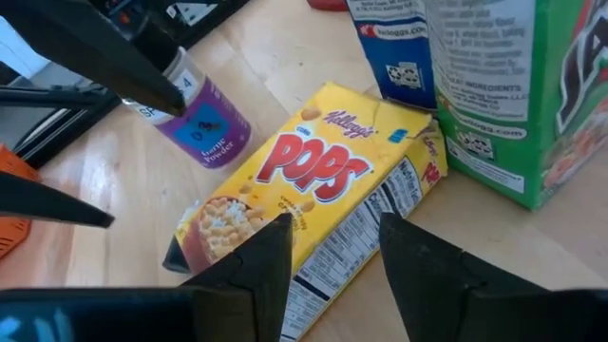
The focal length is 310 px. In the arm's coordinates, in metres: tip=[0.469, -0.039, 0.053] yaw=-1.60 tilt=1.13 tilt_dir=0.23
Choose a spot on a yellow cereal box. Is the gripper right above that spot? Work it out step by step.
Yellow cereal box: pixel (304, 171)
Going straight down, the gripper lands at: (379, 274)
Offset right in the picture ≈ -0.017 m
Offset up in the picture ≈ 0.038 m
Picture right, in the arm's axes = (cos(yaw), sin(yaw)) = (cos(-1.60), sin(-1.60)) = (-0.029, -1.000)
Picture up, in the arm's axes = (-sin(yaw), cos(yaw)) = (1.000, -0.029)
Move = offset right × picture right + offset up × picture up = -0.017 × (-0.029, -1.000) + 0.038 × (1.000, -0.029) = (0.038, 0.016) m
Goal = tip + move = (0.469, -0.039) + (0.038, 0.016) = (0.507, -0.023) m
Distance to move = √(0.038² + 0.016²) = 0.041 m
Lined up (within 0.02 m)? 0.041 ≥ 0.02, so no
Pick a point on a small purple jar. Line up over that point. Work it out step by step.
Small purple jar: pixel (199, 120)
Going straight down, the gripper lands at: (379, 274)
Offset right in the picture ≈ -0.078 m
Offset up in the picture ≈ 0.086 m
Picture right, in the arm's axes = (cos(yaw), sin(yaw)) = (cos(-1.60), sin(-1.60)) = (-0.029, -1.000)
Picture up, in the arm's axes = (-sin(yaw), cos(yaw)) = (1.000, -0.029)
Move = offset right × picture right + offset up × picture up = -0.078 × (-0.029, -1.000) + 0.086 × (1.000, -0.029) = (0.088, 0.076) m
Goal = tip + move = (0.469, -0.039) + (0.088, 0.076) = (0.557, 0.037) m
Distance to move = √(0.088² + 0.076²) = 0.116 m
Lined up before the move (within 0.02 m)? 0.116 ≥ 0.02, so no
